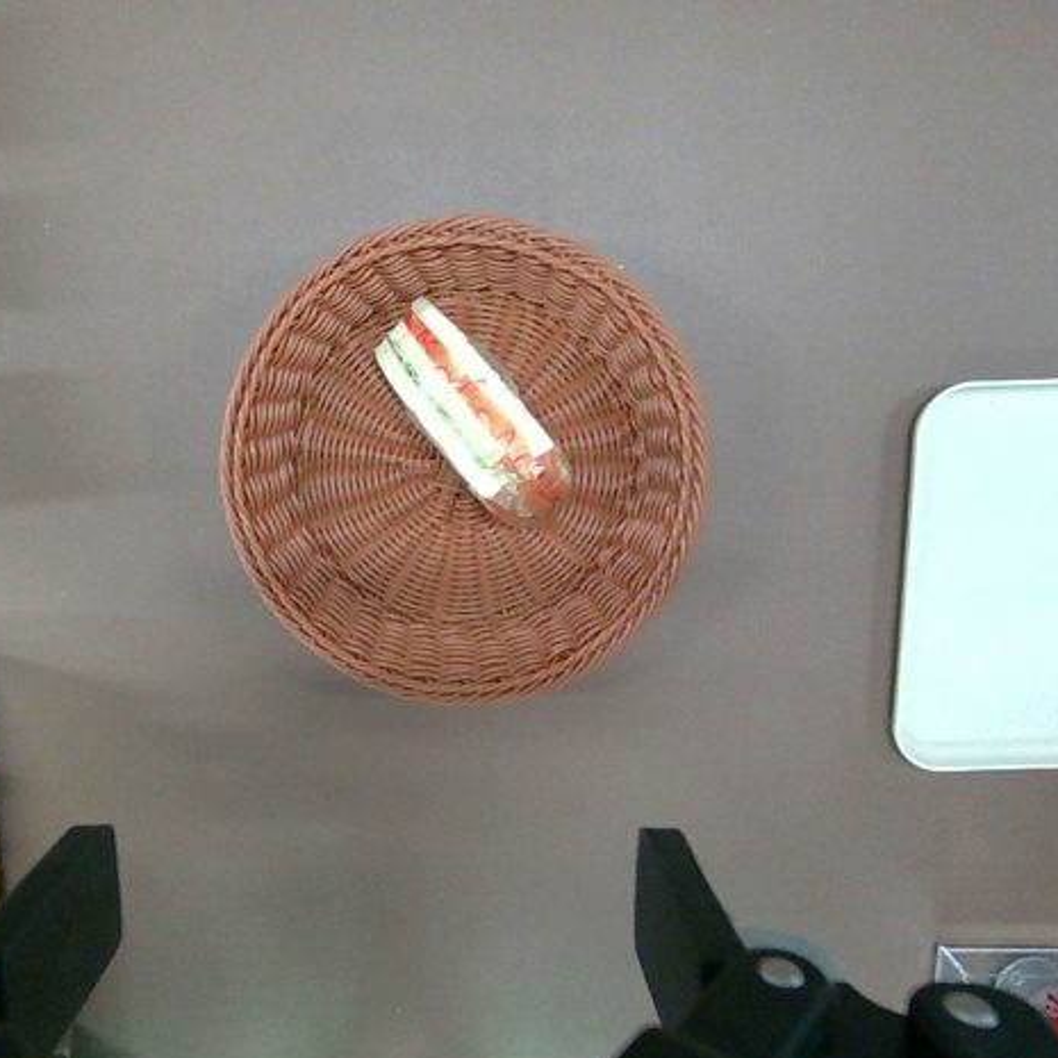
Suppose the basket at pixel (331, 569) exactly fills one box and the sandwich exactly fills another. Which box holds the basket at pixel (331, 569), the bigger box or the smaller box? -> the bigger box
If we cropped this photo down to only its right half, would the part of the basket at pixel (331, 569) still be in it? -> no
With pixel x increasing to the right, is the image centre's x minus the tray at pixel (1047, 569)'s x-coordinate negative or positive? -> negative
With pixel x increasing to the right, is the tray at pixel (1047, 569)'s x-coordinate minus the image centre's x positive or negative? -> positive
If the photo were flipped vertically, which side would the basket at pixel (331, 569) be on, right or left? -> left
